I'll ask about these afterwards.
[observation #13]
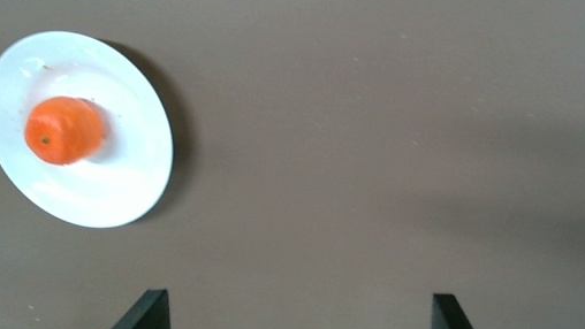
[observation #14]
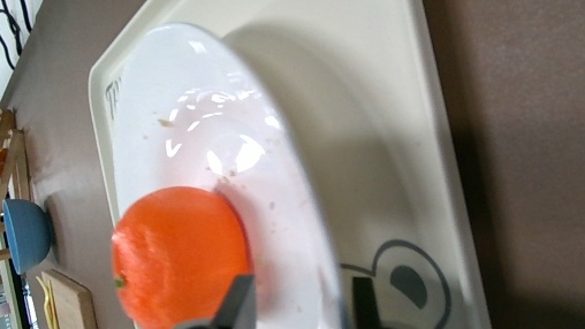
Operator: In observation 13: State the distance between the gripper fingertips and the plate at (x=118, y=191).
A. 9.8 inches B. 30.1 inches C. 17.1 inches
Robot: C. 17.1 inches
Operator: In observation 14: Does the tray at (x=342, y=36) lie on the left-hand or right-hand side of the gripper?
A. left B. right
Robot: B. right
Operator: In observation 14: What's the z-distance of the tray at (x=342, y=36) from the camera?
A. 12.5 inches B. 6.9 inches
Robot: B. 6.9 inches
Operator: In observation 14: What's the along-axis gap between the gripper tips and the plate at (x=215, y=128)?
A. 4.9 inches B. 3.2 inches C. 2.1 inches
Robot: B. 3.2 inches
